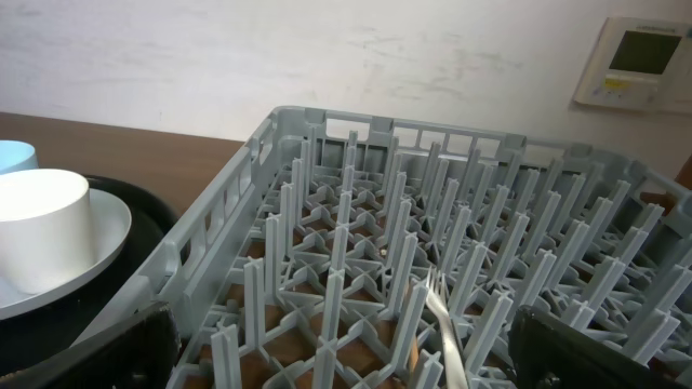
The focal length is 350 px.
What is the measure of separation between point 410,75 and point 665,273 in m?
0.41

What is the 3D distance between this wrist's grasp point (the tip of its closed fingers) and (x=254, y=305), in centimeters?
17.8

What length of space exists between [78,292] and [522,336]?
0.34 metres

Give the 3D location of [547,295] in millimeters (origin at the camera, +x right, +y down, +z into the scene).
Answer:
(200, 100, 340)

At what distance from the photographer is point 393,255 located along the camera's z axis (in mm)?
346

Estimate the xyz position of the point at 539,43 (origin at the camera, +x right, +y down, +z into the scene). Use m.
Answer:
(0.294, -0.224, 0.522)

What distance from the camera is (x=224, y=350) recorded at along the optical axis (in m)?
0.20

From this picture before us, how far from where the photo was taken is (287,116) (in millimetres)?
489

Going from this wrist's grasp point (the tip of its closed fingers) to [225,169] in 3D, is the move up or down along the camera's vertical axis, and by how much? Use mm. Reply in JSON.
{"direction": "up", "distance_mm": 56}

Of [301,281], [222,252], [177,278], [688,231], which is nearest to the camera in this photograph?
[177,278]

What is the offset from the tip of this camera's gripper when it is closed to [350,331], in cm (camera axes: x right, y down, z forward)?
(0.6, 7.1, 17.3)

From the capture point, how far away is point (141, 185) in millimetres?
464

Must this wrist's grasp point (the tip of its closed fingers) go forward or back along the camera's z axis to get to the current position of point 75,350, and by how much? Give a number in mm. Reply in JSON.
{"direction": "back", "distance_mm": 29}

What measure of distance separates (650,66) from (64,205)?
740 millimetres

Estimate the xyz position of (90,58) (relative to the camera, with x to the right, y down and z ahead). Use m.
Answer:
(-0.417, -0.222, 0.573)

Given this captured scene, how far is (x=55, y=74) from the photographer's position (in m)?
0.59

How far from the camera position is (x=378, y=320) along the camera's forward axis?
0.955 feet

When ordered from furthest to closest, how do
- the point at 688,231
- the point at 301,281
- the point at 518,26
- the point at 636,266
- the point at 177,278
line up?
1. the point at 518,26
2. the point at 636,266
3. the point at 688,231
4. the point at 301,281
5. the point at 177,278

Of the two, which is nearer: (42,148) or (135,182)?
(135,182)

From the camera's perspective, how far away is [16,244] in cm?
24.8

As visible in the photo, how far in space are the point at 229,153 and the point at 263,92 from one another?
117 millimetres

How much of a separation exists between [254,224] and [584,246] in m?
0.37

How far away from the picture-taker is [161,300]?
206 mm

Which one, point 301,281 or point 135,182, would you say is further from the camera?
point 135,182

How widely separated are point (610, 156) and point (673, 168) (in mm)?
243

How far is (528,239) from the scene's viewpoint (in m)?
0.40

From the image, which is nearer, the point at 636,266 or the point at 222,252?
the point at 222,252
